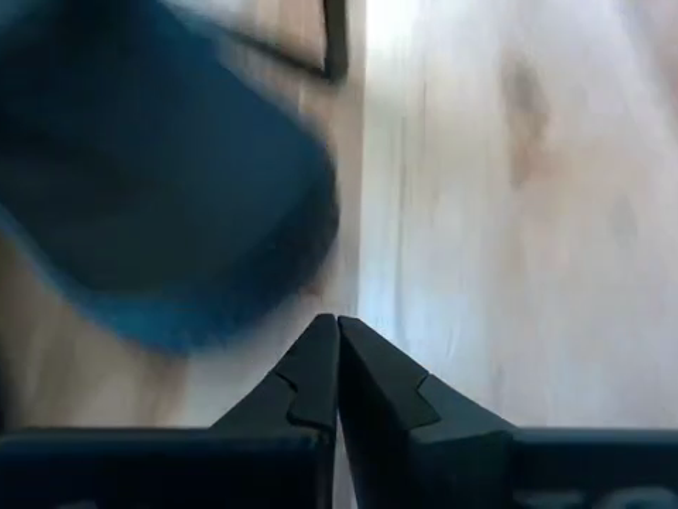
[INFO] the surface at (358,351) depth (from camera): 8.4 cm
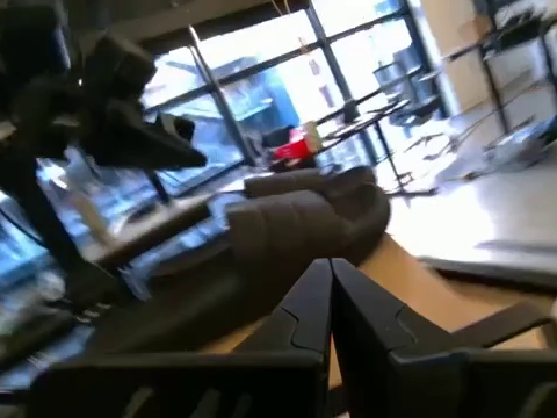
[INFO] the surface at (211,31) depth (from camera): 358.5 cm
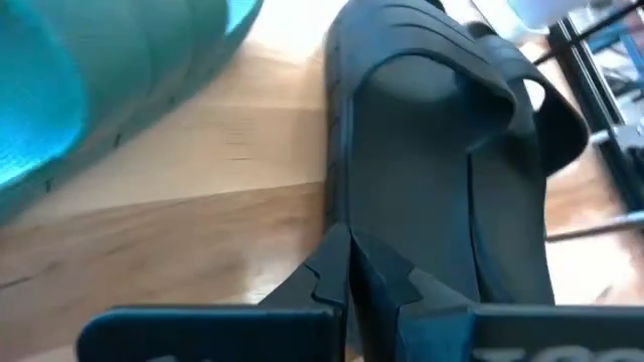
[INFO] the surface at (52,276) depth (from camera): 10.4 cm
